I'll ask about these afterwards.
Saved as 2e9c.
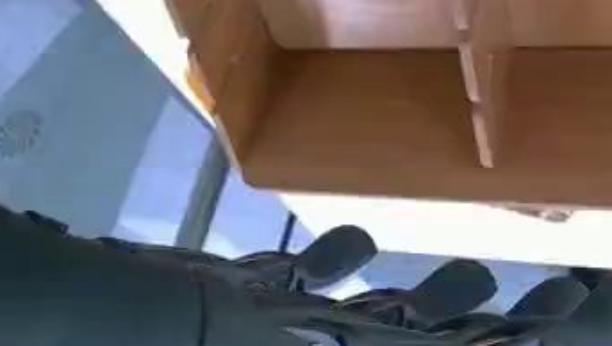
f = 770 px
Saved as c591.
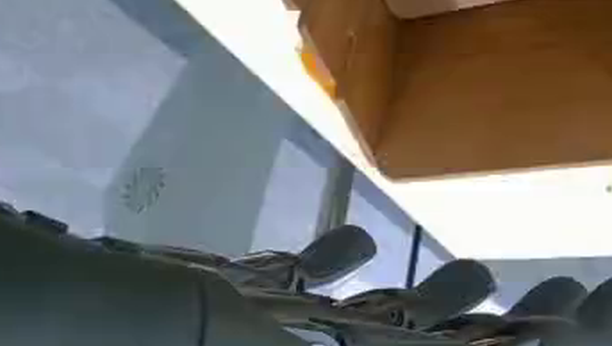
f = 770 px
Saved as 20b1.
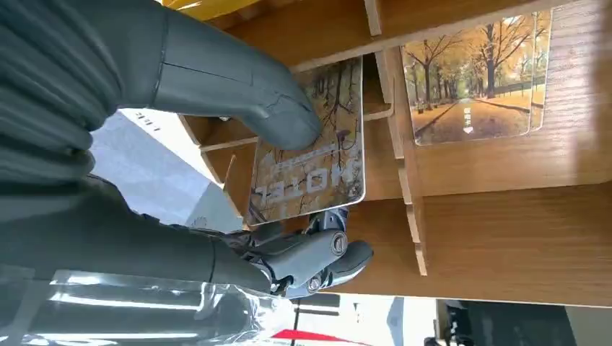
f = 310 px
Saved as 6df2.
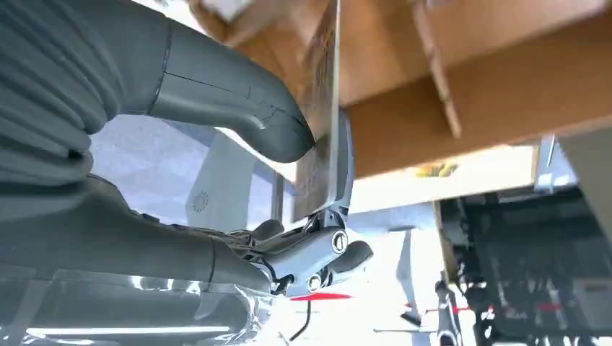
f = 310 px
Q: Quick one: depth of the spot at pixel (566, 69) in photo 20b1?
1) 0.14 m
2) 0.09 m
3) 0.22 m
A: 1)
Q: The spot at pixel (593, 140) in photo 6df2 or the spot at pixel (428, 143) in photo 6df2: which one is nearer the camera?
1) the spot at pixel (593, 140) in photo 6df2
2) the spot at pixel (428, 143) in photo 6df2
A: 2)
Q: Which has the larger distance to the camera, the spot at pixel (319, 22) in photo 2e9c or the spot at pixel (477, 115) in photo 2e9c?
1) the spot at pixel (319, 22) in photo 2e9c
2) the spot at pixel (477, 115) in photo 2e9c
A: 1)
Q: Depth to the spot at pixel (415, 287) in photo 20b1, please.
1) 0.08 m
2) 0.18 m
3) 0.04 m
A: 2)
